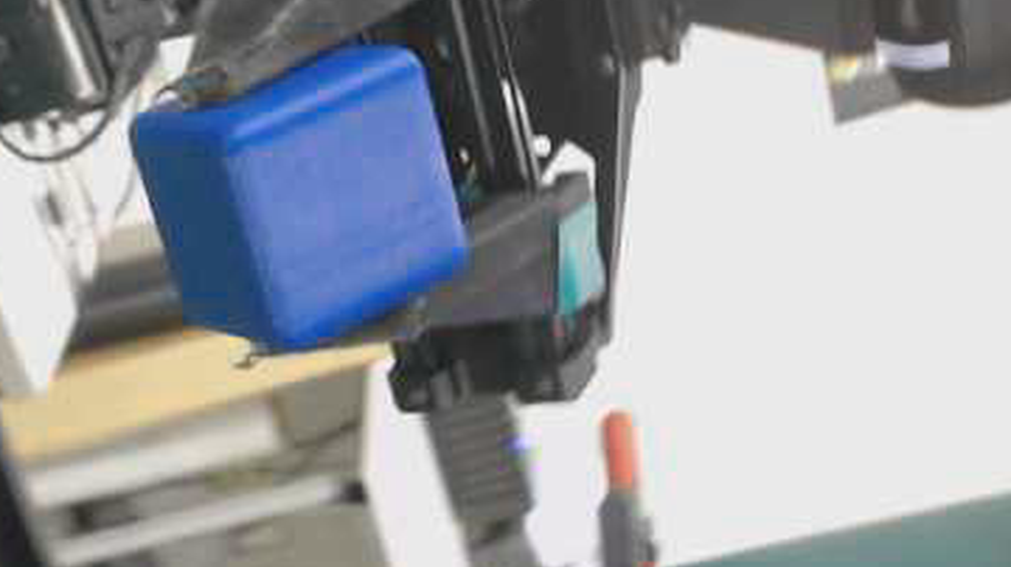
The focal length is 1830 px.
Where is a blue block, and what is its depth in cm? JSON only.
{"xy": [301, 195], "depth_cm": 29.5}
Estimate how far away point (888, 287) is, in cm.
261.8
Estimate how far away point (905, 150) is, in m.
2.558
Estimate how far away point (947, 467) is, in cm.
268.1
